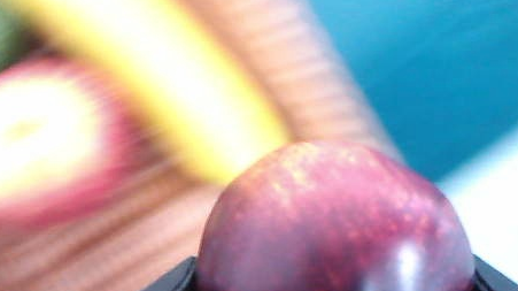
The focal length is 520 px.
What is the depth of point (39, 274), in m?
0.252
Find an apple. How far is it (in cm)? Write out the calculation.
Position in the image: (335, 263)
Opposite edges: (196, 280), (472, 280)
Apparent size = 472 - 196 = 276 px
Physical size ≈ 5.6 cm
Depth = focal length × physical size / apparent size = 520 × 5.6 / 276 = 10.6 cm
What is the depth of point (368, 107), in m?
0.300
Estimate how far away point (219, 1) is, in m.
0.263
